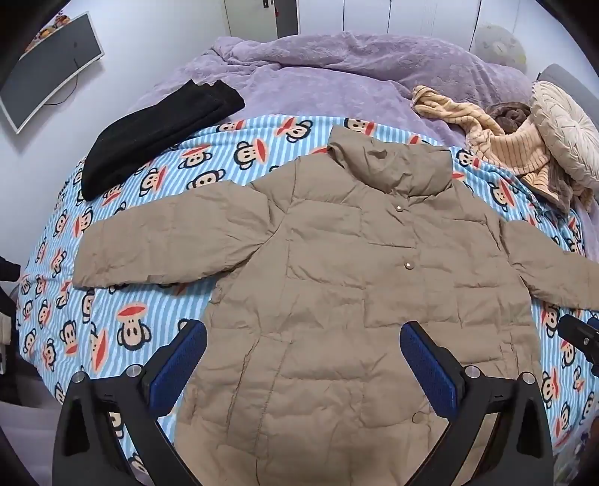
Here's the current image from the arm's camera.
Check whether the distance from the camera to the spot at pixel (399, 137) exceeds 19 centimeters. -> Yes
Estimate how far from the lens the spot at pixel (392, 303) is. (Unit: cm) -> 26.9
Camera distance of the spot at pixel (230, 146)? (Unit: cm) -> 43.4
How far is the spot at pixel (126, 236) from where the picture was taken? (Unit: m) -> 0.327
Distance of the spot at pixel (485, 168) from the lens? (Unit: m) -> 0.388
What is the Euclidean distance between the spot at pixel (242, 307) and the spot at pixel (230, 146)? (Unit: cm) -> 34.5
